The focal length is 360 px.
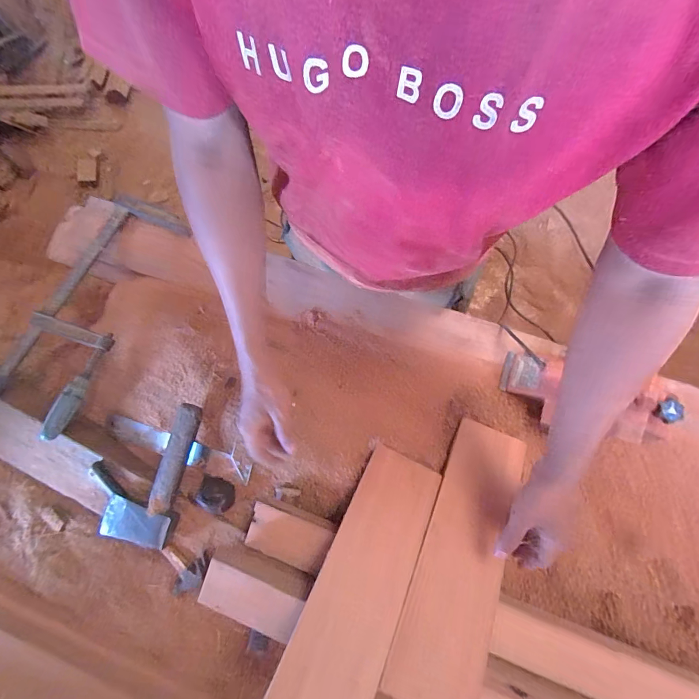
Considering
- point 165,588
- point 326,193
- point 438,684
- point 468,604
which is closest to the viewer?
point 326,193

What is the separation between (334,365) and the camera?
697 millimetres

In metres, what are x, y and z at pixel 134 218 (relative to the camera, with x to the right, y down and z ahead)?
(-0.476, -0.282, 0.805)

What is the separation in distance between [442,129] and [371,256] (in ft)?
0.677

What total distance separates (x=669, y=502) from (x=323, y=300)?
0.715 metres

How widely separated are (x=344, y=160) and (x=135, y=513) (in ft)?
2.000

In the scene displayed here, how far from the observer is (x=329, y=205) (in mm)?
354

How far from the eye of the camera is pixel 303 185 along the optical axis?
34.1cm

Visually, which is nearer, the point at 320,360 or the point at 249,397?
the point at 249,397

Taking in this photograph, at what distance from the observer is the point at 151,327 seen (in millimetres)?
706

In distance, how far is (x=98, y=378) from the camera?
65.7 cm

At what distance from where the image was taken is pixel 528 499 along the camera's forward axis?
43.2 centimetres

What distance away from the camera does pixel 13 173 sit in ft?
6.122

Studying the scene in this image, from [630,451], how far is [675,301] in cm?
47.0

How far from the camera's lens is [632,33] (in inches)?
6.56

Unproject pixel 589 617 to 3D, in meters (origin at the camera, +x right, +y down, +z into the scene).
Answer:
(0.363, 0.411, 0.538)

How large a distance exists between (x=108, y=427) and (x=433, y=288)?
2.053 feet

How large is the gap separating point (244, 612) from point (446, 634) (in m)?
0.265

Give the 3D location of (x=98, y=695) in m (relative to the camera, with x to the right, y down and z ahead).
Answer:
(-0.420, 0.579, 0.549)

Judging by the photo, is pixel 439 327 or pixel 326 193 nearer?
pixel 326 193

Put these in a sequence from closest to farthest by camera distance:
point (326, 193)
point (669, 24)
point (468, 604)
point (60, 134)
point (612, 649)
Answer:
point (669, 24) < point (326, 193) < point (468, 604) < point (612, 649) < point (60, 134)

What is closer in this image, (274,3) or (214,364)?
(274,3)

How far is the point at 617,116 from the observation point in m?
0.203
